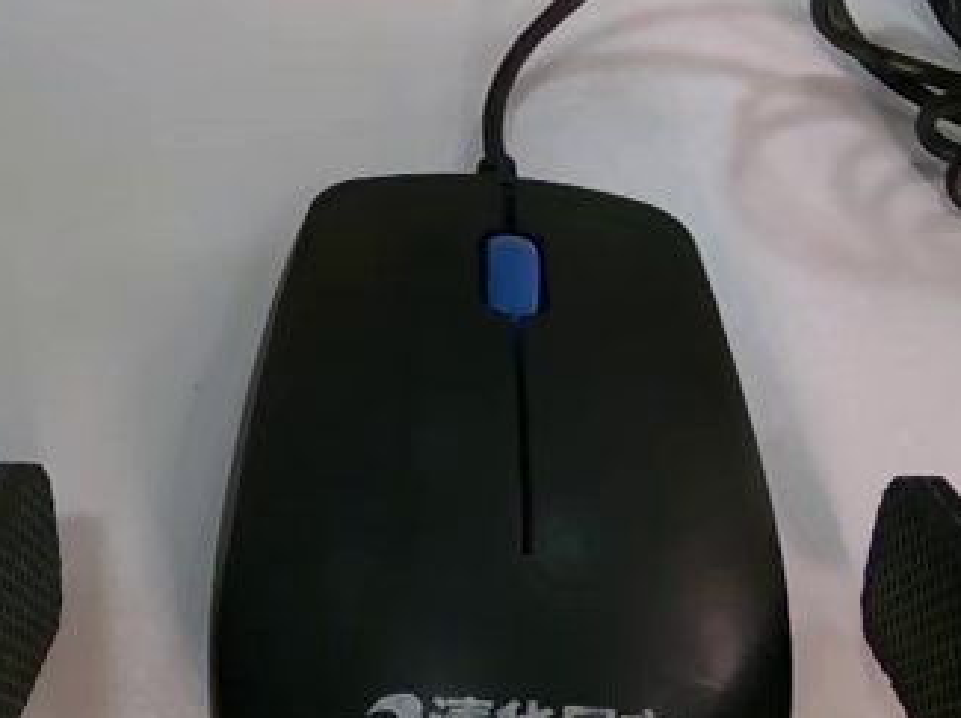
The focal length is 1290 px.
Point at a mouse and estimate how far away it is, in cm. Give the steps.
Location: (504, 630)
Edge pixels: (215, 612), (785, 586)
Apparent size = sqrt((785 - 215)^2 + (612 - 586)^2) = 571 px
Actual size ≈ 6.1 cm
Distance = focal length * actual size / apparent size = 1290 * 6.1 / 571 = 13.8 cm
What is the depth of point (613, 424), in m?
0.143
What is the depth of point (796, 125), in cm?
21.0
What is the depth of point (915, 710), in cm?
14.0
